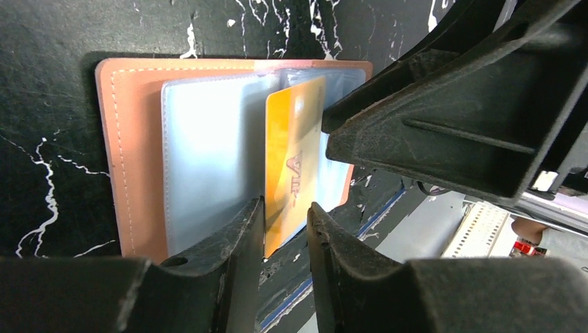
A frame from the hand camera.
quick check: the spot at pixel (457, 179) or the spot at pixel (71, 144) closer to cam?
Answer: The spot at pixel (71, 144)
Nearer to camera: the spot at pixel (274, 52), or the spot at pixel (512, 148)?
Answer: The spot at pixel (512, 148)
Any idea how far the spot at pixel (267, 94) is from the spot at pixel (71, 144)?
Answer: About 0.078 m
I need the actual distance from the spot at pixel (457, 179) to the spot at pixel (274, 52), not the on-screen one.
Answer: About 0.099 m
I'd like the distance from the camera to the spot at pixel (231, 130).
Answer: About 0.128 m
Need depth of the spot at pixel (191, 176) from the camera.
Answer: About 0.119 m
